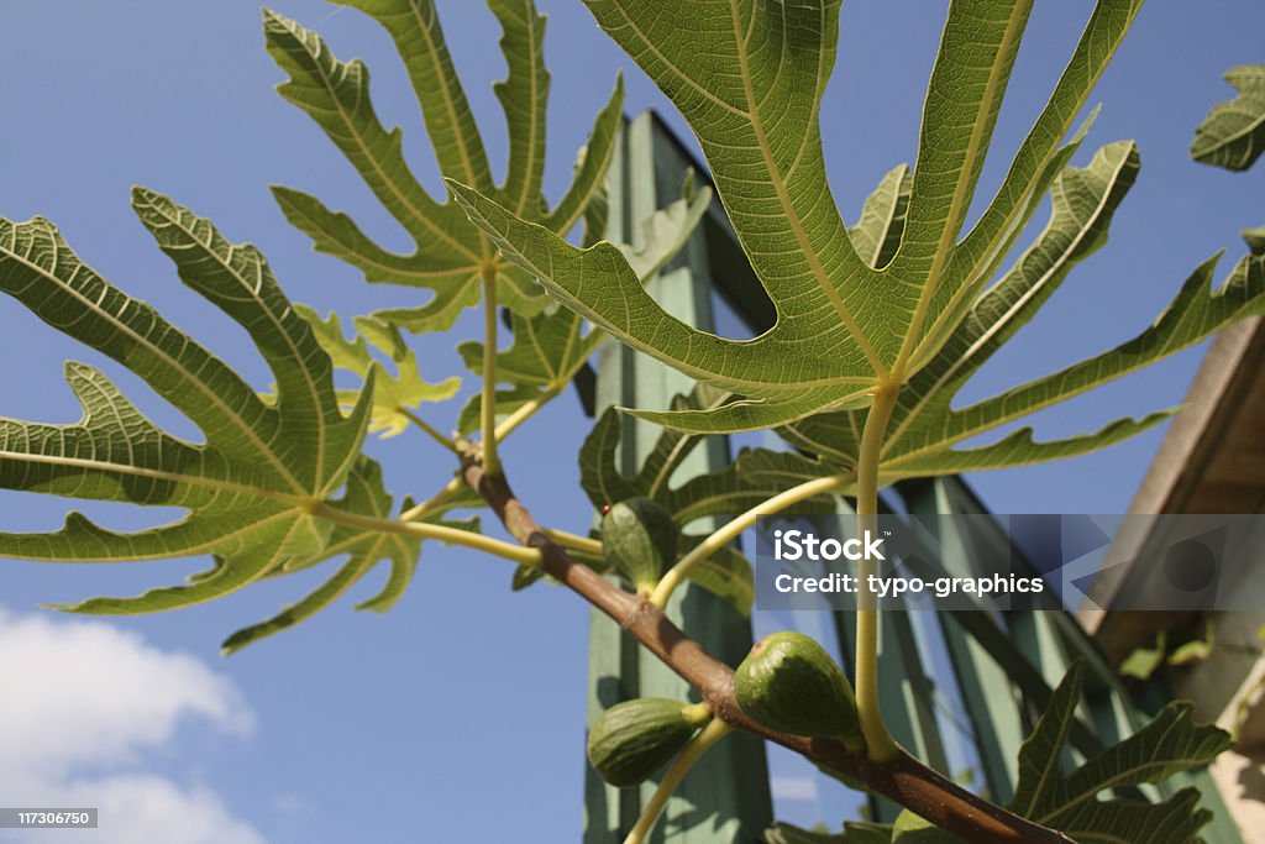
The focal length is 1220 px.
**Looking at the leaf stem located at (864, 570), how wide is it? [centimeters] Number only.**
0.4

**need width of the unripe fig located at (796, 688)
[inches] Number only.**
1.0

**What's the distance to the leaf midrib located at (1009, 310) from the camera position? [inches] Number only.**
16.0

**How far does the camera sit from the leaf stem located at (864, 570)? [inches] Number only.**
13.4

